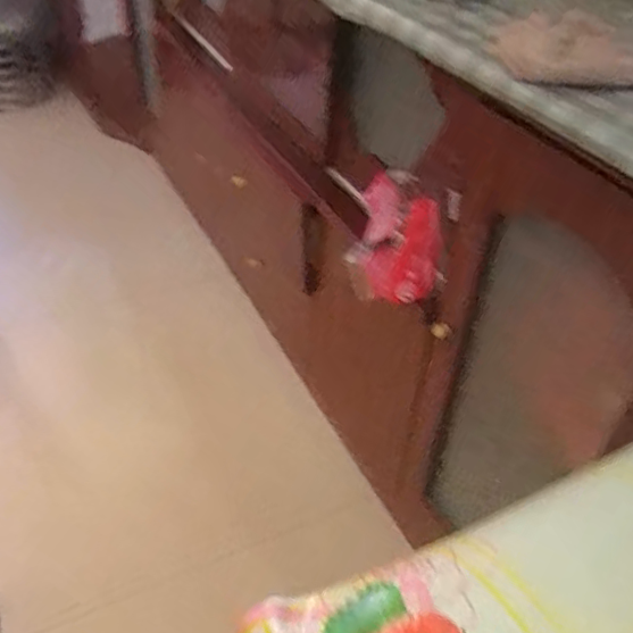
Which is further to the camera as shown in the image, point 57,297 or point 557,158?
point 57,297

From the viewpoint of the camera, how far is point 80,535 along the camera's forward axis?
140.1cm

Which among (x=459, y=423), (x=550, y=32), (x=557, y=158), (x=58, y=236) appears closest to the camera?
(x=557, y=158)

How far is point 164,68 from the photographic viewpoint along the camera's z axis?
1613 mm

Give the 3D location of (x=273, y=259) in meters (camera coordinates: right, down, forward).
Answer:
(-0.087, -0.110, 1.327)

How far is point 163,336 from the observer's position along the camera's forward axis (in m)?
1.996

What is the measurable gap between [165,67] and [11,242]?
90.6cm

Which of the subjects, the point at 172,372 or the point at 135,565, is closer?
the point at 135,565

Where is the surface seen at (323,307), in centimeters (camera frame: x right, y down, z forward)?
(1.4, -1.5, 127.9)

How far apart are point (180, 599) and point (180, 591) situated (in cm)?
1.7

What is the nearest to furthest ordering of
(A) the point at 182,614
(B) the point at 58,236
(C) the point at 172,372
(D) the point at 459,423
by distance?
(D) the point at 459,423 → (A) the point at 182,614 → (C) the point at 172,372 → (B) the point at 58,236

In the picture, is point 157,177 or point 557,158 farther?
point 157,177

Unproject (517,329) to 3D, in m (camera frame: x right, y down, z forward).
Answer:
(0.249, 0.017, 0.802)

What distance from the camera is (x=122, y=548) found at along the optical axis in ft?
4.482

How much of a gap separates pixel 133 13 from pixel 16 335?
102.0 cm

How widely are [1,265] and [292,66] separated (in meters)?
1.336

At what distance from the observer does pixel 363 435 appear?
128.2cm

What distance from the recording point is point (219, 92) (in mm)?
1384

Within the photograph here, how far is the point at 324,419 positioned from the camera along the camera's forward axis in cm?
138.4

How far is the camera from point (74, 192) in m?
2.185

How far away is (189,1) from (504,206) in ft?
3.384

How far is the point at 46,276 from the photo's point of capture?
7.021ft

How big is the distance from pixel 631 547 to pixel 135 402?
1.771m
